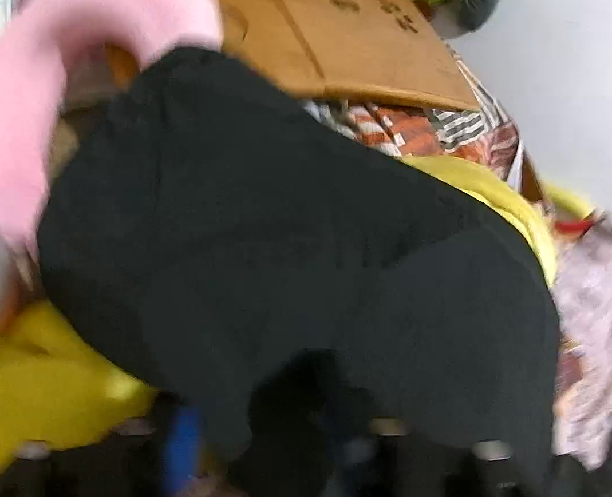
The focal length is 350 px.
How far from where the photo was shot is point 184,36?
0.130 m

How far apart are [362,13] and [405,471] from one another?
417 millimetres

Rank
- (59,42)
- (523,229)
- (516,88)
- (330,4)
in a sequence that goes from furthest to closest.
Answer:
(516,88) → (330,4) → (523,229) → (59,42)

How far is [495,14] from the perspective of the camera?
3.273 feet

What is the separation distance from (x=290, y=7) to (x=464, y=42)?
127.9 cm

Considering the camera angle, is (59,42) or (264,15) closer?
(59,42)

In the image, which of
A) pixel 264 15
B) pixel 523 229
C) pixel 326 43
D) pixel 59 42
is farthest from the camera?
pixel 326 43

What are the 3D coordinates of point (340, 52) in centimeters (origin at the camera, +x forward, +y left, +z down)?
(27.6, -3.5, -17.2)

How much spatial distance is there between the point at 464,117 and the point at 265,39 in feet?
1.798

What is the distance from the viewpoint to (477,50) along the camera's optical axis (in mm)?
1126

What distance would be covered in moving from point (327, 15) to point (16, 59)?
27.4 centimetres

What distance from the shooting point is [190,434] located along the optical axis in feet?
0.290

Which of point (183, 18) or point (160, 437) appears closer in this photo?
point (160, 437)

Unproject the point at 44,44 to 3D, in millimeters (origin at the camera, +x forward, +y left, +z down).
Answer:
(117, 125, -107)

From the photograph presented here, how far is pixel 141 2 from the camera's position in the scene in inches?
4.66

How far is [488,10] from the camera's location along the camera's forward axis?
95.1 centimetres

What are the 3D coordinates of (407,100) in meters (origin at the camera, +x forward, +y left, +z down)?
(0.332, -0.108, -0.153)

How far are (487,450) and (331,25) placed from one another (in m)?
0.337

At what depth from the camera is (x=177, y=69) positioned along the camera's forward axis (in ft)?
0.413

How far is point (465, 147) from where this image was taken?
0.612m

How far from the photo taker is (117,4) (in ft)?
0.380

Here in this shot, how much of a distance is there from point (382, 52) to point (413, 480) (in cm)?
36.7
